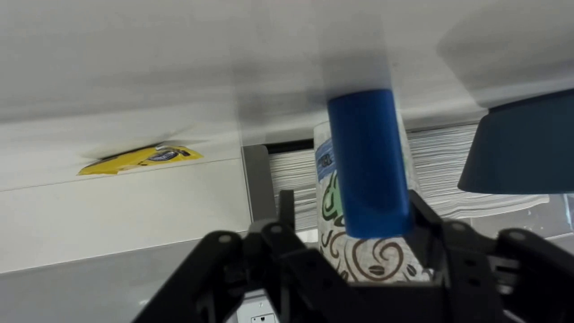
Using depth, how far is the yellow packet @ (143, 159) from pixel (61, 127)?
9.4 cm
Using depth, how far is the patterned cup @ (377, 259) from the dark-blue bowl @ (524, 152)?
13.7 cm
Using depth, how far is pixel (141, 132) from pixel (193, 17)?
11.6 cm
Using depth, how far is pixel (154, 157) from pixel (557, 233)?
52.4 cm
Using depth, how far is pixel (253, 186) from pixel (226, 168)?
15.6 cm
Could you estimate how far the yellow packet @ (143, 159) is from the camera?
21.2 cm
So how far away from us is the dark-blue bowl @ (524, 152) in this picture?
23.1 cm
